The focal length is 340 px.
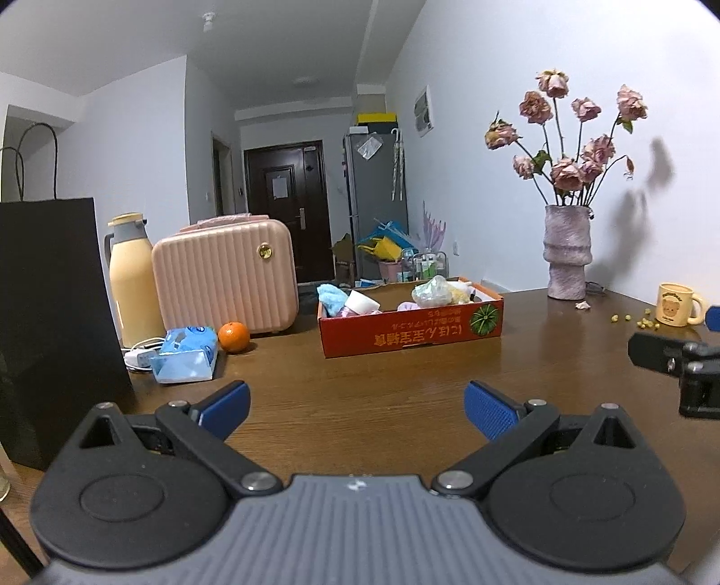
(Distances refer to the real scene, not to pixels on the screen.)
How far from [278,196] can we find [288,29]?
271.3 centimetres

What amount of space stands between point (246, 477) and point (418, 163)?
2.900 meters

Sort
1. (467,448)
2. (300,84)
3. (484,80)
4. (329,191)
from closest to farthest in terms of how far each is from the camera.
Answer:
1. (467,448)
2. (484,80)
3. (300,84)
4. (329,191)

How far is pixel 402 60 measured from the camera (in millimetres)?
2525

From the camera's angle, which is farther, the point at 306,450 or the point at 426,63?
the point at 426,63

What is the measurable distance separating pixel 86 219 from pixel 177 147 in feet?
8.520

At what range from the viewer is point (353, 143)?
2998 mm

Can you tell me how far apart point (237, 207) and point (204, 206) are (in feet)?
3.991

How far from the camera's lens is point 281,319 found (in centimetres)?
67.8

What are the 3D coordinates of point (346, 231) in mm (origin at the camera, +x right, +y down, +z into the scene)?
(-171, -1017, 4925)

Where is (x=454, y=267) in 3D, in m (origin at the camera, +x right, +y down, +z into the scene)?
(0.638, -0.219, 2.162)

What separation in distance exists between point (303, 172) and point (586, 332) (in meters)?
4.704

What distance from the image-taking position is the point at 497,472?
0.061m

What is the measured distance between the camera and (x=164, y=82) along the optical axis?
219.3 centimetres

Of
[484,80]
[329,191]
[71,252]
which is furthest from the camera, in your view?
[329,191]

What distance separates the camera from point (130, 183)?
2.381 metres

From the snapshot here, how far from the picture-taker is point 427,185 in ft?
8.136

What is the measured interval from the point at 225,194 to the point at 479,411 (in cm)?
437.3

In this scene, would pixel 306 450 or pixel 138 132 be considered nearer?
pixel 306 450

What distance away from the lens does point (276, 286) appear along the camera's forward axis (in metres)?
0.660

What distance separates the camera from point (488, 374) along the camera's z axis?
17.62 inches

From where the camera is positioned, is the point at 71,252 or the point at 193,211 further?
the point at 193,211

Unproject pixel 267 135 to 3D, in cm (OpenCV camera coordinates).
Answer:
(-133.3, -243.0, 440.1)
